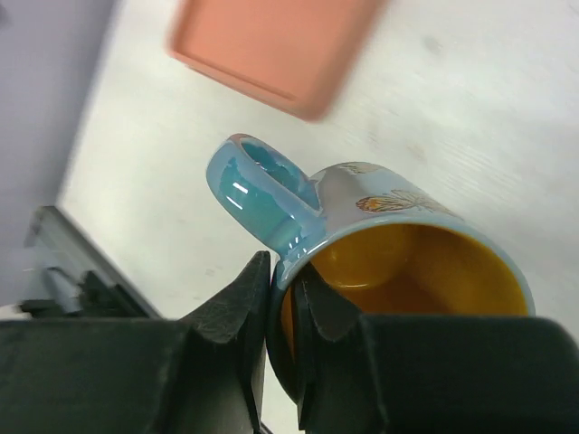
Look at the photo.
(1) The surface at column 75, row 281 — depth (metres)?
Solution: about 0.609 metres
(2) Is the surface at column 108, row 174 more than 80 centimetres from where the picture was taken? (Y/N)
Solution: N
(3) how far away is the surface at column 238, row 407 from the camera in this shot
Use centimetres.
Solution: about 6.3 centimetres
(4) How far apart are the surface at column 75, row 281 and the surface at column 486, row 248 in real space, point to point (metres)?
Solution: about 0.660 metres
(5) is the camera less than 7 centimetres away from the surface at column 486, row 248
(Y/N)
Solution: N
